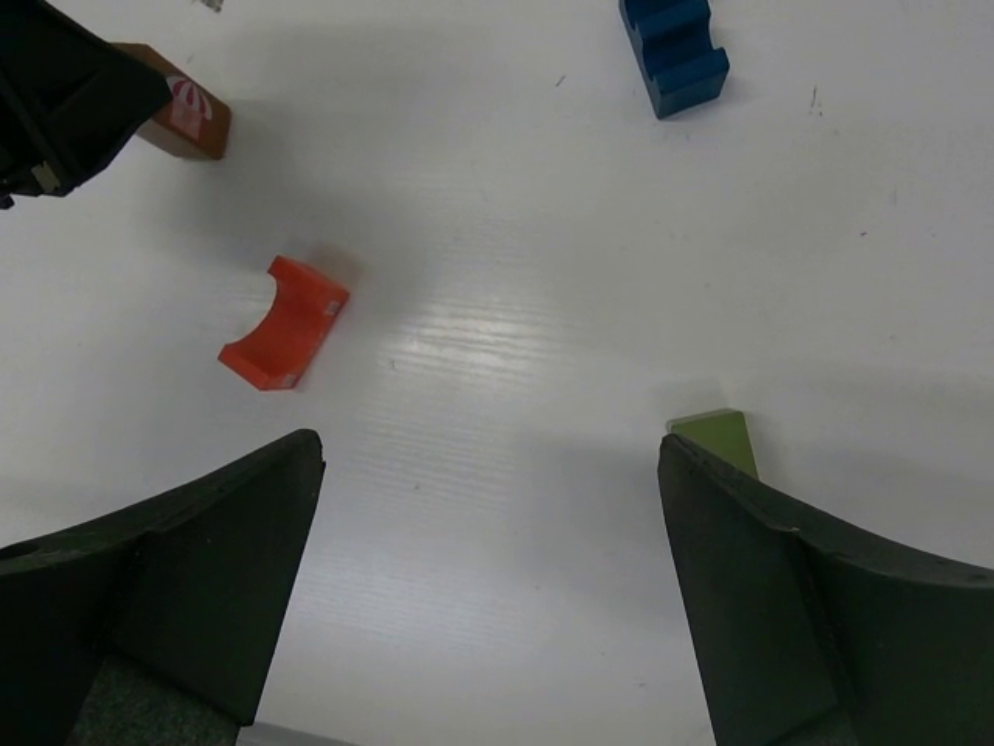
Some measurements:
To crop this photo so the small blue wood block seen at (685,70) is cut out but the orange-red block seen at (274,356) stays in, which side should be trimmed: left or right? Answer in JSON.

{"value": "right"}

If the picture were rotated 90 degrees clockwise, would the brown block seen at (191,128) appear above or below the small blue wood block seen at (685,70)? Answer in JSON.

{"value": "above"}

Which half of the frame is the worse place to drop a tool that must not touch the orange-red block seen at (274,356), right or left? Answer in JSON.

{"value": "left"}

